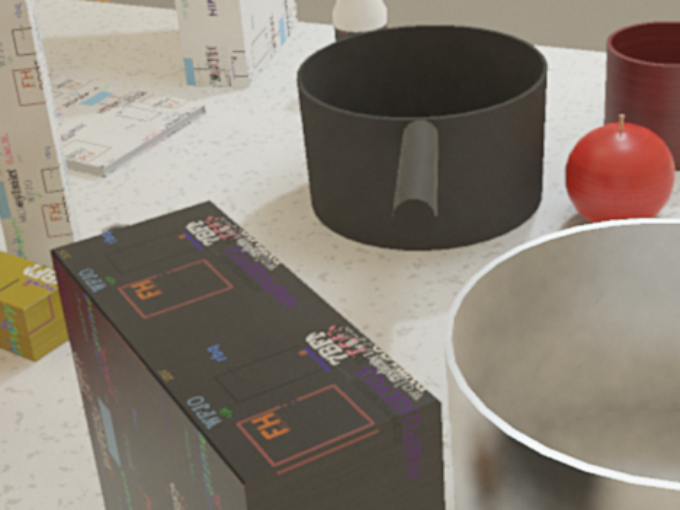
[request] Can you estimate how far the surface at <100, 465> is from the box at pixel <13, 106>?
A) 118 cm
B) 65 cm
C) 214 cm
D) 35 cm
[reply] D) 35 cm
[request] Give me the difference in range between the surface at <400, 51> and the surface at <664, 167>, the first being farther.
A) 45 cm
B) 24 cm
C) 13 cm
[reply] C) 13 cm
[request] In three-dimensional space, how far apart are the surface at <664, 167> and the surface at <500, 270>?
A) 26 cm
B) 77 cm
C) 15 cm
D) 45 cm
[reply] A) 26 cm
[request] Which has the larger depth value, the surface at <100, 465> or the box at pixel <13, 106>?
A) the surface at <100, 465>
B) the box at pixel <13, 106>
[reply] B) the box at pixel <13, 106>
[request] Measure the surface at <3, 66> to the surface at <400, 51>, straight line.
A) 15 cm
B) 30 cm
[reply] B) 30 cm
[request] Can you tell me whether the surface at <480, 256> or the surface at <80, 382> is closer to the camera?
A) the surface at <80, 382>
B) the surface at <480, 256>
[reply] A) the surface at <80, 382>
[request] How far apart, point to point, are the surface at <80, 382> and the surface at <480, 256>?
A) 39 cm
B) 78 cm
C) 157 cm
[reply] A) 39 cm
